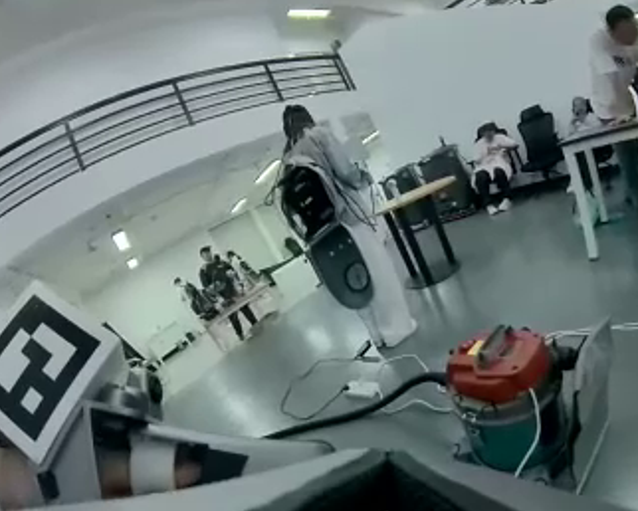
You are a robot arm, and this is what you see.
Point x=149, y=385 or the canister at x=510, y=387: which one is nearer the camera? Point x=149, y=385.
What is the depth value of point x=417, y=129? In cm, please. 458.3 cm.
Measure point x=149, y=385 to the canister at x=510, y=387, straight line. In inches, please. 25.7 in.
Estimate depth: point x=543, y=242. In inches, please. 76.3 in.
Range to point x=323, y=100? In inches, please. 196.5 in.
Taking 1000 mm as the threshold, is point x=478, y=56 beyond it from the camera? Yes.
